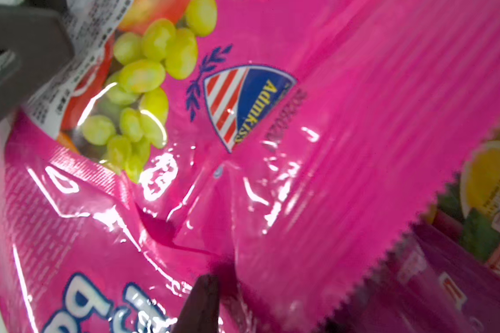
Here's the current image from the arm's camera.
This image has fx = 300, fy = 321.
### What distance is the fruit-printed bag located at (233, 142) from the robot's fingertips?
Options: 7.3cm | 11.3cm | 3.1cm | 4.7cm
4.7cm

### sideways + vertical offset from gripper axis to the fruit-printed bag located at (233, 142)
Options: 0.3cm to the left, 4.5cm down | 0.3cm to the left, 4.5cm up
0.3cm to the left, 4.5cm up

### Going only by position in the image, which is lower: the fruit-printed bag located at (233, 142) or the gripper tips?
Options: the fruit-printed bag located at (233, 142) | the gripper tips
the gripper tips

